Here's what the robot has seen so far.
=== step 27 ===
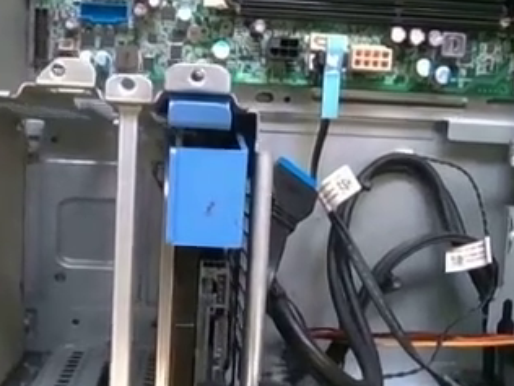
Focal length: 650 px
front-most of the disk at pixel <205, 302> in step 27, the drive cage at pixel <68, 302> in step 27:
disk
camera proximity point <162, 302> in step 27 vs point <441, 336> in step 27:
point <162, 302> in step 27
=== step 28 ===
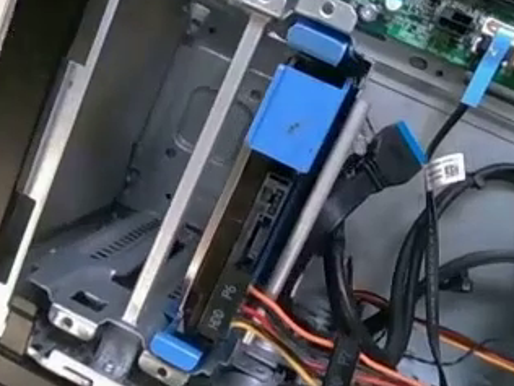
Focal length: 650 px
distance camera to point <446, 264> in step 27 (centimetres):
33
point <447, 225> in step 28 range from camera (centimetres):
35
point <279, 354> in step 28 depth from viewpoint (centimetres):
22
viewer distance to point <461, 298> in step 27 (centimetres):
35
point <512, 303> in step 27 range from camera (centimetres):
30
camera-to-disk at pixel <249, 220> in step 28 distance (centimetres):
21
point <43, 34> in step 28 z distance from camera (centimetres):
19
